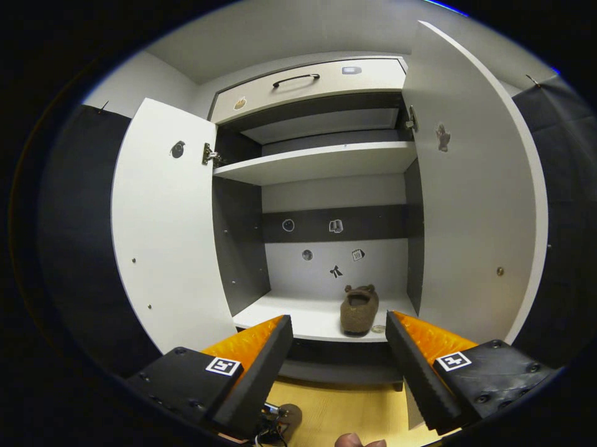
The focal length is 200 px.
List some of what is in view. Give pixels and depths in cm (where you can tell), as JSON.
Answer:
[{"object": "drawer", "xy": [307, 83], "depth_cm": 35.5}, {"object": "floor slipper", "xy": [290, 413]}]

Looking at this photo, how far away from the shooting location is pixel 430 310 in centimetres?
26.8

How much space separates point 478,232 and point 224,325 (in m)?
0.56

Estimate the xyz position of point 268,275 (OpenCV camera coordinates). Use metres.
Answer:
(-0.121, 0.231, 0.754)

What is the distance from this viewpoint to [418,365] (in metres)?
0.06

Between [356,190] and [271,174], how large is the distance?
281 mm

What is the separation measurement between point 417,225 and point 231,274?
1.691 ft

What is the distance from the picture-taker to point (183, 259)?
1.175ft

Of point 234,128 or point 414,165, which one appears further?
point 234,128

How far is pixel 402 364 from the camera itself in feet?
0.25

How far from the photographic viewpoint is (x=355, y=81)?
322mm

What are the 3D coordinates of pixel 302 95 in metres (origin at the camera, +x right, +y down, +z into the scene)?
(-0.006, -0.322, 0.358)

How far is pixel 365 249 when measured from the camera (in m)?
0.63

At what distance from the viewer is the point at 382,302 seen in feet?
1.72

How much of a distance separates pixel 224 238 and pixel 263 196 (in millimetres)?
285

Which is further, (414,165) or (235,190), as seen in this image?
(235,190)

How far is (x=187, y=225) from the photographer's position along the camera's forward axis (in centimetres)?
37.8

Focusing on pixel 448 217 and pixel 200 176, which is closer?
pixel 448 217
